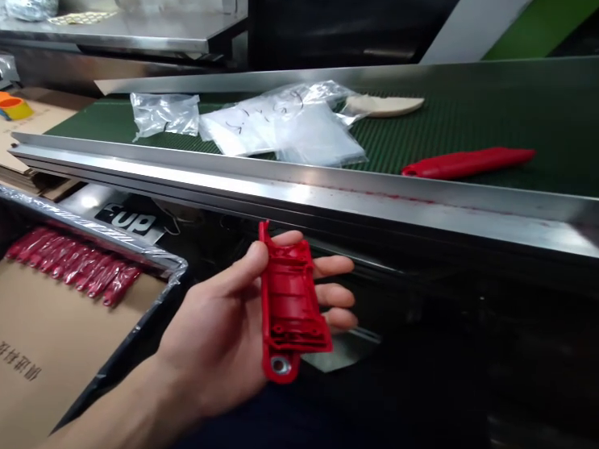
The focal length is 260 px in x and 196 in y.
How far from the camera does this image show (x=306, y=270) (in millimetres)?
192

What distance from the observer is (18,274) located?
0.42 meters

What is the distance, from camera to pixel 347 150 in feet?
1.21

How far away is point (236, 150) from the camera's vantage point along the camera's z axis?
0.36 meters

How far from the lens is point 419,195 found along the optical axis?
31.0 cm

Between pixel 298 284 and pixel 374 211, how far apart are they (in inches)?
6.11

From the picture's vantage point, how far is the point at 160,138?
40.4cm

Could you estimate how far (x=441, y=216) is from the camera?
0.30 m

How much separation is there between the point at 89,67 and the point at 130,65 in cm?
16.9

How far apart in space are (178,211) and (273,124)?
252 mm

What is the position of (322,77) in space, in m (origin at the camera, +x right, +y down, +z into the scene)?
(0.043, -0.355, 0.483)

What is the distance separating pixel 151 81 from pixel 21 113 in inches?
19.30

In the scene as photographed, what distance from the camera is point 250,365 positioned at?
15.5 centimetres

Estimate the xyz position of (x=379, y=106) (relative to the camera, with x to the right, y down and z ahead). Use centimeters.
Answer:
(11.0, -22.5, 41.0)

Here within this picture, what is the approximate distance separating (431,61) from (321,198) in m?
0.42

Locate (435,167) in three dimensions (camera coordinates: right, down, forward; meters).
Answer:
(0.132, -0.079, 0.317)

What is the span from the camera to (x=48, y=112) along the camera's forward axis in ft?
2.00

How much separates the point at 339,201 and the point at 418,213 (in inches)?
2.80
